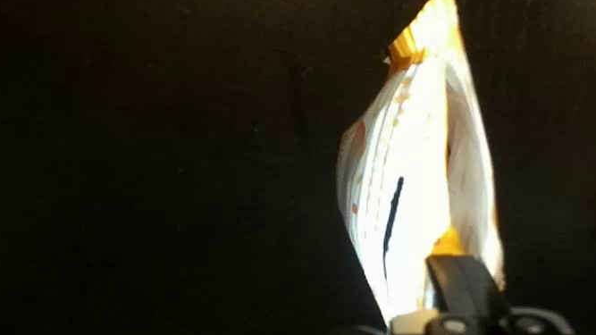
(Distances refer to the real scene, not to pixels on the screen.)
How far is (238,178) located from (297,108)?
0.049 meters

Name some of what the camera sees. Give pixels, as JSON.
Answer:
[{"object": "packet", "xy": [404, 154]}]

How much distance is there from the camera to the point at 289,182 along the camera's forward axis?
352 mm

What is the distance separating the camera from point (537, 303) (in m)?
0.357

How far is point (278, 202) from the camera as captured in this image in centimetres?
35.4

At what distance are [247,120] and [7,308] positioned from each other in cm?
17.2

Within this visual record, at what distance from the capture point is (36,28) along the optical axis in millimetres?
347

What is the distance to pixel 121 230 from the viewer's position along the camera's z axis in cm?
36.1

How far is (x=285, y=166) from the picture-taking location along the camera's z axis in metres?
0.351

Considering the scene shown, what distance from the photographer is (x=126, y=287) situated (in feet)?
1.199

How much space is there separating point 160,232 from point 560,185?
21.8cm

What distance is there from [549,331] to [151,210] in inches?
10.59

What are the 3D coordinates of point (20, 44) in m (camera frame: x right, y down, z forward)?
(-0.140, -0.061, 0.348)

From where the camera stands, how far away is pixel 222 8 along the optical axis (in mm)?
341

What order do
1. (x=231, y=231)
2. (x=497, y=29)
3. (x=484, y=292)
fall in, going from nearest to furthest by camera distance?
1. (x=484, y=292)
2. (x=497, y=29)
3. (x=231, y=231)

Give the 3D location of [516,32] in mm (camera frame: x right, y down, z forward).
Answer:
(112, -69, 335)

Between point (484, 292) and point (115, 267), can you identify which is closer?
point (484, 292)

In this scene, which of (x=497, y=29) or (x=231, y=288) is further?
(x=231, y=288)
